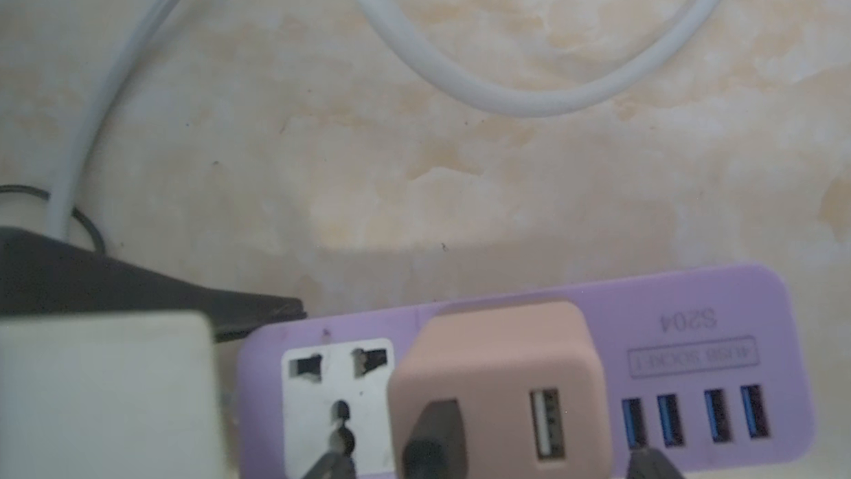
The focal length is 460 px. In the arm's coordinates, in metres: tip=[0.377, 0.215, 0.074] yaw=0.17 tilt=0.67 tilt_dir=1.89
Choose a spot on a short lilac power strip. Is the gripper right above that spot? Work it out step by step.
Short lilac power strip: at (697, 342)
Going straight down, the gripper lands at: (494, 449)
Offset right in the image ≈ 0.048 m
Offset up in the image ≈ 0.018 m
Image right, in the arm's axes = (cos(yaw), sin(yaw)) = (cos(0.17), sin(0.17)) = (0.986, 0.169)
Image up, in the arm's axes = (-sin(yaw), cos(yaw)) = (-0.169, 0.986)
Move = offset right × image right + offset up × image up = 0.048 × (0.986, 0.169) + 0.018 × (-0.169, 0.986) = (0.044, 0.026) m
Target = tip + move = (0.377, 0.215) + (0.044, 0.026) = (0.421, 0.241) m
Length of the move = √(0.044² + 0.026²) = 0.051 m
Lined up (within 0.02 m)? 0.051 ≥ 0.02, so no
